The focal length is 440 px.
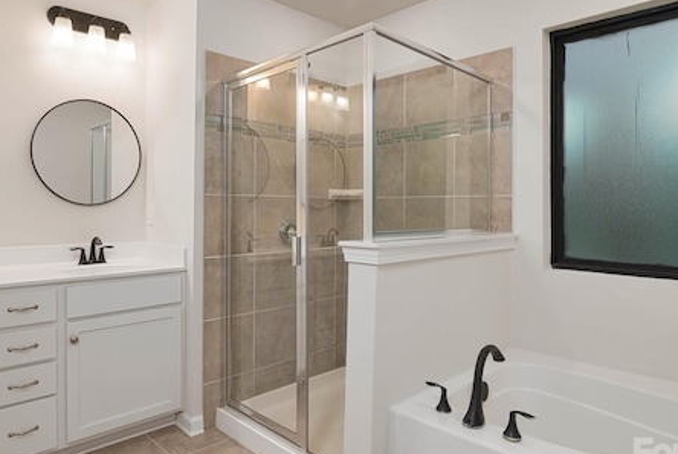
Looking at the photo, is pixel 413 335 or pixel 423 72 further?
pixel 423 72

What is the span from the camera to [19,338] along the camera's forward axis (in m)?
1.88

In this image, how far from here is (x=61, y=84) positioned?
242cm

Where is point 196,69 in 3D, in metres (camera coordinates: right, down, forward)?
(-0.80, -0.88, 2.35)

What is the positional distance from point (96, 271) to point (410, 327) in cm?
159

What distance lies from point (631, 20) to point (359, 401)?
2171mm

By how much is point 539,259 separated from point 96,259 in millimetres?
2472

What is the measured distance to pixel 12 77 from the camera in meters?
2.24

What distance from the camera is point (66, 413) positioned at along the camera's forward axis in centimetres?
203

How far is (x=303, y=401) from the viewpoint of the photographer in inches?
85.5

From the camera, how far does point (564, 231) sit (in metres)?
2.43

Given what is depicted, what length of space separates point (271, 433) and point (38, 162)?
77.1 inches

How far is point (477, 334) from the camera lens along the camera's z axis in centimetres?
223

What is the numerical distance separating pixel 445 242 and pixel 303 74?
1.07m

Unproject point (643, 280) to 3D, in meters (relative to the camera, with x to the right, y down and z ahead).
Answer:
(1.38, 0.24, 2.15)

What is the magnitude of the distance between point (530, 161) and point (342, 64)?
1.15 m

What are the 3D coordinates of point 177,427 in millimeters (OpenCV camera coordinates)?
(-923, 1130, 2493)

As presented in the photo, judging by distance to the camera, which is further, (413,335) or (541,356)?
(541,356)

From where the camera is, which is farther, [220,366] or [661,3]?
[220,366]

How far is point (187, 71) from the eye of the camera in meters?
2.40

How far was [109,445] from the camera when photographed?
7.37ft
